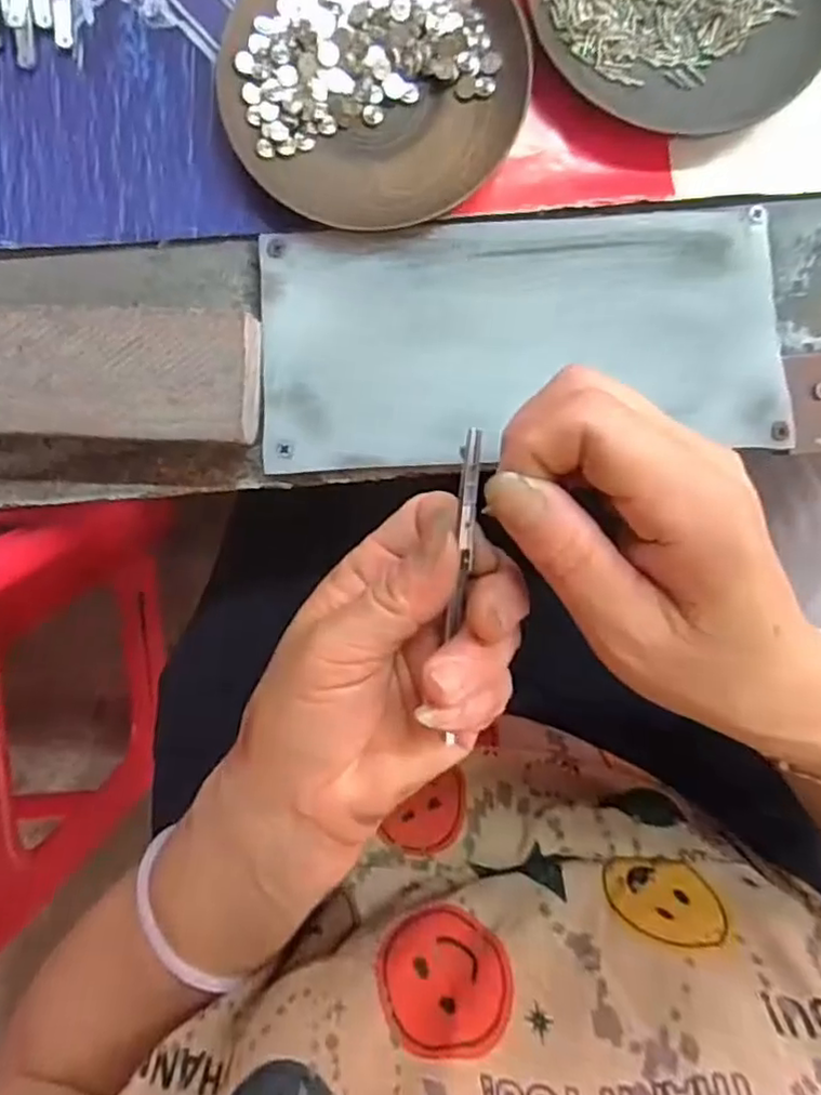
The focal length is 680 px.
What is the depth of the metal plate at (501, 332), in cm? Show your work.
Edges: (261, 356), (775, 325)
True span: about 20.0 cm
Apparent span = sqrt((775 - 261)^2 + (356 - 325)^2) = 515 px
Depth = focal length * true span / apparent span = 680 * 20.0 / 515 = 26.4 cm
